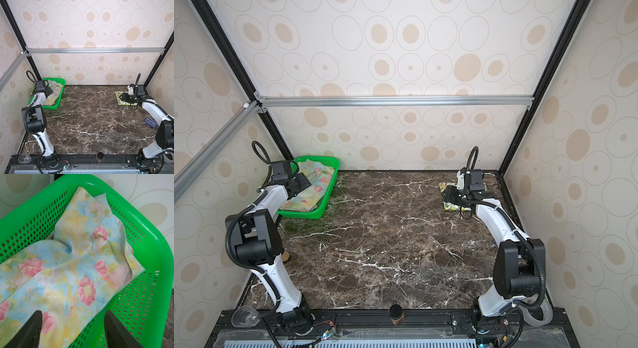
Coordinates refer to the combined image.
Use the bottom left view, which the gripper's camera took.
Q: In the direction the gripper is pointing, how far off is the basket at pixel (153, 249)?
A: About 13.6 centimeters
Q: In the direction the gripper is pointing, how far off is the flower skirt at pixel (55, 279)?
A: About 9.8 centimeters
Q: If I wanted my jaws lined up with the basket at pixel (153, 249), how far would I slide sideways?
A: Right by 17.6 centimeters
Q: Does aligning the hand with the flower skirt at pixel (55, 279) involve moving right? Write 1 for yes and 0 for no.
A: 0
